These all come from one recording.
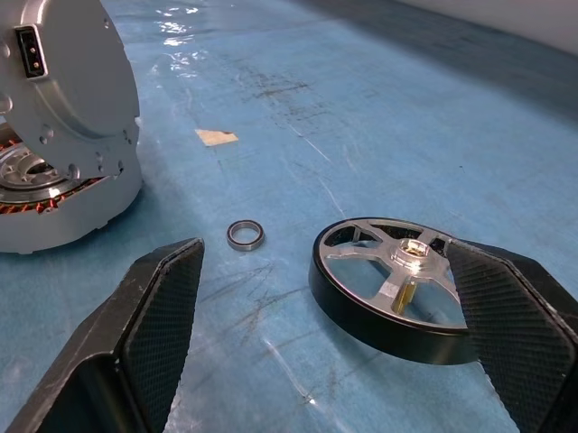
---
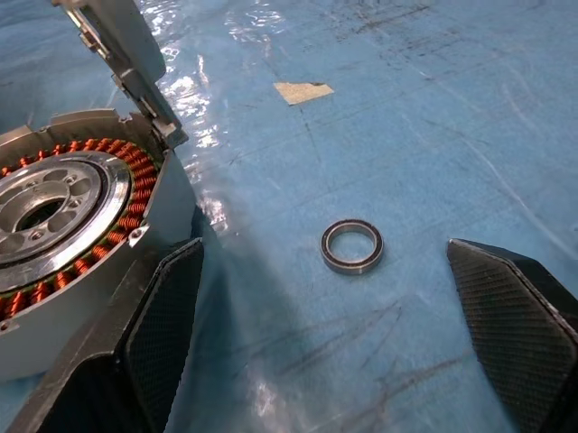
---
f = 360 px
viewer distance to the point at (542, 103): 6.1 inches.
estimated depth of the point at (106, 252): 3.8 inches.
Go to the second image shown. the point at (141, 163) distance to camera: 4.7 inches.
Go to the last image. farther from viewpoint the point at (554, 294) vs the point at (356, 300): The point at (356, 300).
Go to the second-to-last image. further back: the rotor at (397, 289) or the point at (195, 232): The point at (195, 232).
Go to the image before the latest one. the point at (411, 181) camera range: 9.5 inches.
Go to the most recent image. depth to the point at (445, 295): 4.1 inches.
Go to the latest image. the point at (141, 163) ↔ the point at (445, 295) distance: 4.1 inches.
